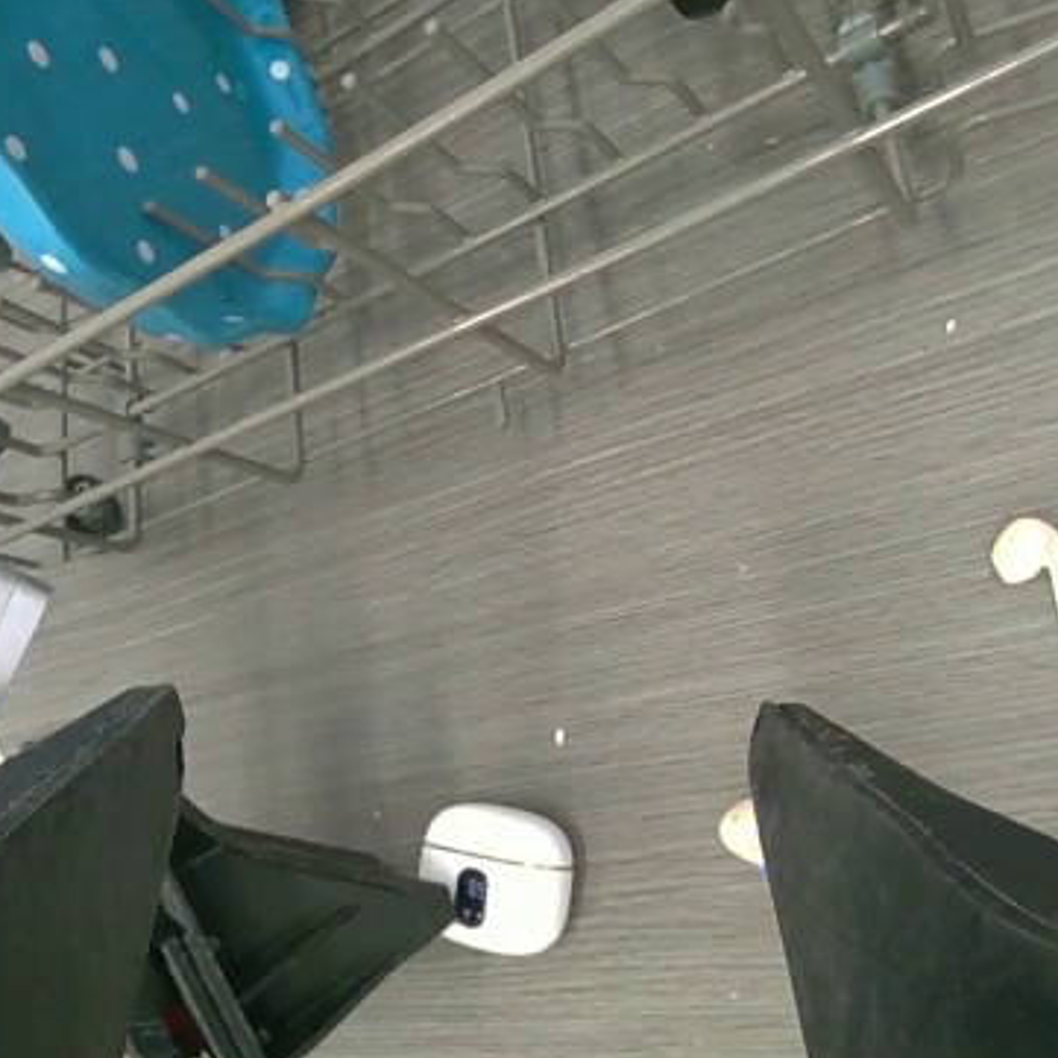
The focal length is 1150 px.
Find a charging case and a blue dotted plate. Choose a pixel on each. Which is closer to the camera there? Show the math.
Charging case: at (508, 863), depth ~ 35.7 cm
Blue dotted plate: at (71, 74), depth ~ 32.0 cm
Compare the depths: 32.0 < 35.7
Answer: blue dotted plate
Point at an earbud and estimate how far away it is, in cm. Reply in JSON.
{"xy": [1027, 549], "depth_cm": 29.8}
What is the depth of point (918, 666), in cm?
31.9
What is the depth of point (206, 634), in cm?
48.1
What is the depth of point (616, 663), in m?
0.37
